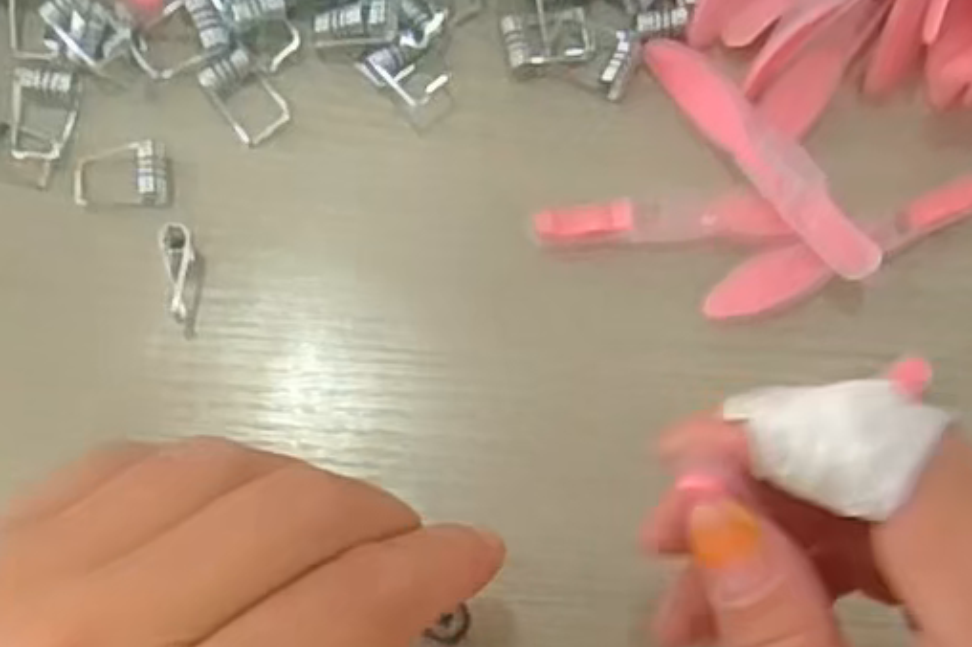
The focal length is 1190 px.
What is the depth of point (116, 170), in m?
0.288
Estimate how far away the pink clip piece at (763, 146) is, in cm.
29.6
